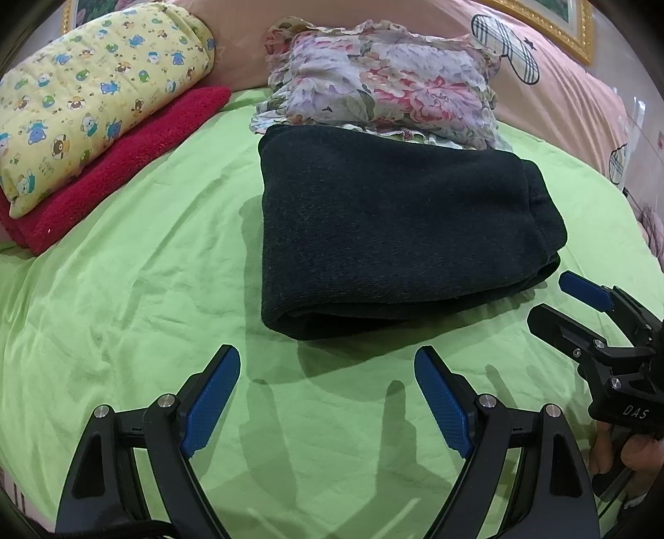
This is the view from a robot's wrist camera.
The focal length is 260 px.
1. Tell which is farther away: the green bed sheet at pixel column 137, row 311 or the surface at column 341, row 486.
The green bed sheet at pixel column 137, row 311
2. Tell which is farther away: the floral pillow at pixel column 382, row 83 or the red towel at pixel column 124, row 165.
The floral pillow
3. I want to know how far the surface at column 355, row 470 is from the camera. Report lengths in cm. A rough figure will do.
~10 cm
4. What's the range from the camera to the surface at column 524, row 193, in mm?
~158 mm
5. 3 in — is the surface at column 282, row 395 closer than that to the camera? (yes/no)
No
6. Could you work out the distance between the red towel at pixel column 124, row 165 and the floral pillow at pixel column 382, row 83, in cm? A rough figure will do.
~42 cm
